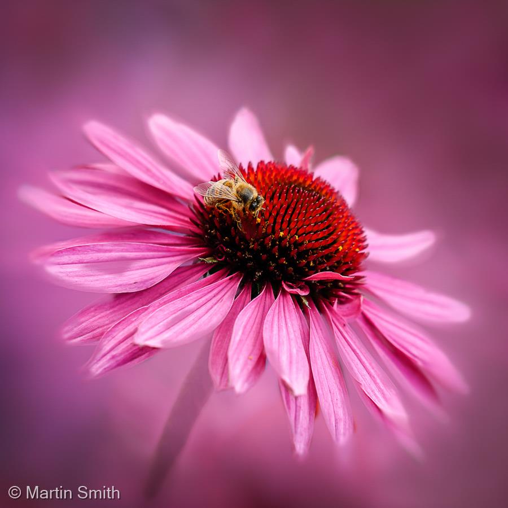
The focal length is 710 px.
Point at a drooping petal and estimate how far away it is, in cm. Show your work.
Pixel: (117, 238)
Edge pixels: (32, 253), (193, 238)
Size in the image = √((193 - 32)² + (253 - 238)²) = 162 px
Real size ≈ 3.4 cm
Distance = focal length × real size / size in the image = 710 × 3.4 / 162 = 14.9 cm
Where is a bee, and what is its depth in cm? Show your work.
Pixel: (231, 190)
Edge pixels: (217, 154), (257, 213)
Size in the image = √((257 - 217)² + (213 - 154)²) = 71 px
Real size ≈ 1.4 cm
Distance = focal length × real size / size in the image = 710 × 1.4 / 71 = 14.0 cm
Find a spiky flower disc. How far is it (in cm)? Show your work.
Pixel: (288, 232)
Edge pixels: (197, 212), (364, 248)
Size in the image = √((364 - 197)² + (248 - 212)²) = 171 px
Real size ≈ 3.6 cm
Distance = focal length × real size / size in the image = 710 × 3.6 / 171 = 14.9 cm
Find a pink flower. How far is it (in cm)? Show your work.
Pixel: (244, 275)
Edge pixels: (27, 187), (464, 383)
Size in the image = √((464 - 27)² + (383 - 187)²) = 479 px
Real size ≈ 9.8 cm
Distance = focal length × real size / size in the image = 710 × 9.8 / 479 = 14.5 cm
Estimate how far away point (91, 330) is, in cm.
13.0
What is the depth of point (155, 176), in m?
0.158
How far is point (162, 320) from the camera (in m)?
0.125
